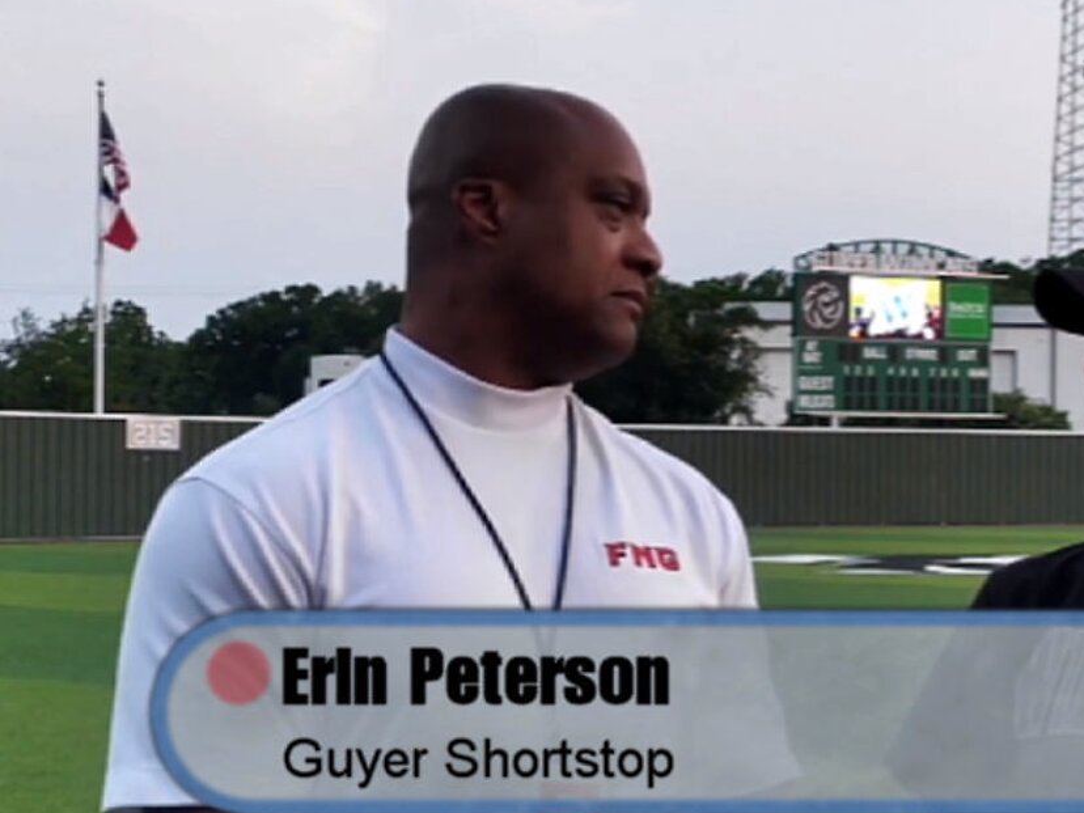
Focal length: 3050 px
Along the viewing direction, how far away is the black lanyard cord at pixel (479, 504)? 227.6 cm
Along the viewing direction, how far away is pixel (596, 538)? 231.5 cm
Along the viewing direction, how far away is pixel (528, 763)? 220.7 cm
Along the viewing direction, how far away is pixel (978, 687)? 233.7 cm
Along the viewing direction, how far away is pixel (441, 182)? 227.1 cm
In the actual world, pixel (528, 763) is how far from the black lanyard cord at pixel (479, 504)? 20.2 cm
